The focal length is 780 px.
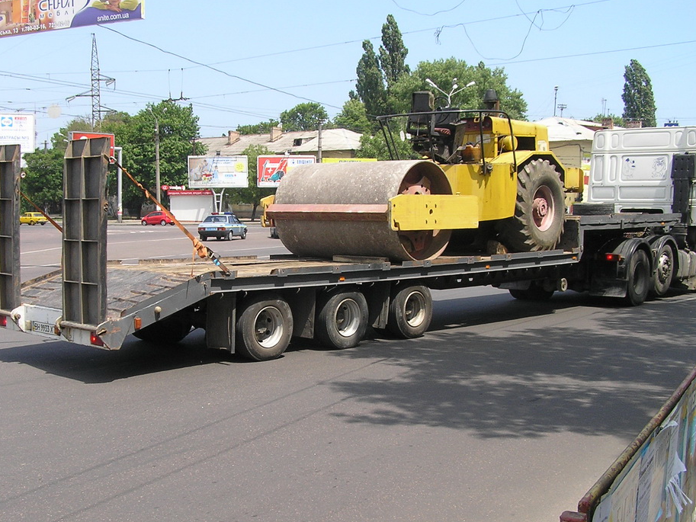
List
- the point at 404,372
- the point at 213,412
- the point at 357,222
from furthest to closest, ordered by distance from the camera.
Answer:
the point at 357,222
the point at 404,372
the point at 213,412

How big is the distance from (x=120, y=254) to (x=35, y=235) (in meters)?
20.6

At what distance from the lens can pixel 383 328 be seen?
35.4 ft

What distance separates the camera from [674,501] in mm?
3497

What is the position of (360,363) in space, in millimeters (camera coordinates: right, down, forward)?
(154, 1216, 9327)

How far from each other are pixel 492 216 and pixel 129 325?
6145 millimetres

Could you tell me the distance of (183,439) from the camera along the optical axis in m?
6.29

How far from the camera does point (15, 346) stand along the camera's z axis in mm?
10100

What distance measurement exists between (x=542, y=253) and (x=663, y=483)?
9.55m

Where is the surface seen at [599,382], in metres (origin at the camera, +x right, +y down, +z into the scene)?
(2.72, 1.32, 8.46)

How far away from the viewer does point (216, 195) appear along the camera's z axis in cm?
7571

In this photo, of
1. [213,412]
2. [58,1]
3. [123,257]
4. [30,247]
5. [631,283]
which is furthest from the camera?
[30,247]

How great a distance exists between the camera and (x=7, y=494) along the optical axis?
5.09 m

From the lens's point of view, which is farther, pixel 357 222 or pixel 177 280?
pixel 357 222

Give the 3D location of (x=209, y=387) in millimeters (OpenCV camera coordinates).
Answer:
(-1417, 1292, 8001)

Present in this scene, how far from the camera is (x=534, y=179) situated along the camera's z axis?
12.4 m

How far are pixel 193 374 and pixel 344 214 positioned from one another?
3.21 meters

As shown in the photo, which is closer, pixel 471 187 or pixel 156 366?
pixel 156 366

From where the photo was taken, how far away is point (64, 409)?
7.10m

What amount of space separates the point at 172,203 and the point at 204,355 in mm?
69697

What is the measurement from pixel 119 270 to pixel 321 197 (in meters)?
3.12

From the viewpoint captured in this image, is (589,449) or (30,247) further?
(30,247)

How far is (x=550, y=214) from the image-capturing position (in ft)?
43.2
